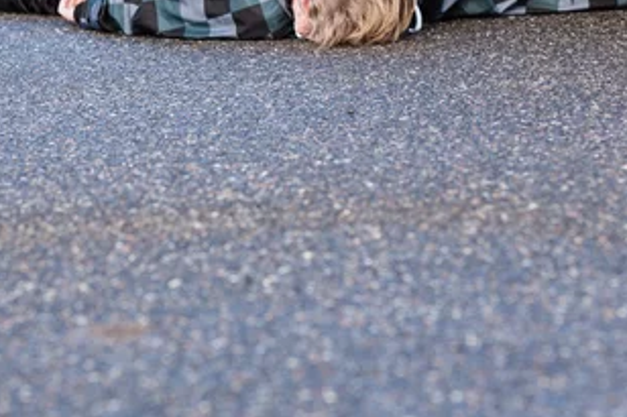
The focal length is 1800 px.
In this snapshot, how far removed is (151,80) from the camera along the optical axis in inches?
183

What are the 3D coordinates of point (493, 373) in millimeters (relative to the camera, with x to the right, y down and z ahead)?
(243, 223, 2430)

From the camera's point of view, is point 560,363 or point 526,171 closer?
point 560,363

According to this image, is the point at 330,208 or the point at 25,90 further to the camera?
the point at 25,90

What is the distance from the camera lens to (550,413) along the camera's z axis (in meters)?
2.29

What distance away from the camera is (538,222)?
309 cm

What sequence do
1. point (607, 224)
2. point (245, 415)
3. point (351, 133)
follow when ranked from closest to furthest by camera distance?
1. point (245, 415)
2. point (607, 224)
3. point (351, 133)

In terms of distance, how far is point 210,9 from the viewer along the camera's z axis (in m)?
5.21

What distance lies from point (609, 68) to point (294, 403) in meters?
2.29

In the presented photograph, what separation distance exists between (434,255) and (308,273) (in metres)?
0.22

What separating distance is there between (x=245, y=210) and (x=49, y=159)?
67 centimetres

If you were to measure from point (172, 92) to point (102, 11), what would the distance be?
1.05m

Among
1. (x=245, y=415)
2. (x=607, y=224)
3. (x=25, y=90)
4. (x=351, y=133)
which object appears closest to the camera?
(x=245, y=415)

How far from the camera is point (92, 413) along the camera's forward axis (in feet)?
7.78

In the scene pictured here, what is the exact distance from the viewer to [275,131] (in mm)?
3935

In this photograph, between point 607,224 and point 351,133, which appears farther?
point 351,133

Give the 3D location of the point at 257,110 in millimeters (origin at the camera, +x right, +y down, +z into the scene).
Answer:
(-129, -226, 4167)

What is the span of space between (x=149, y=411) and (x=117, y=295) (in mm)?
490

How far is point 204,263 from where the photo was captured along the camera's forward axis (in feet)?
9.74

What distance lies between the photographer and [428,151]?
144 inches

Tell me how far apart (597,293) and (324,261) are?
0.47 m

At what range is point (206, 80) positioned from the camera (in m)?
4.60

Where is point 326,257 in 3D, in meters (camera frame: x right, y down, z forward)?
(0.02, 0.08, 2.96)
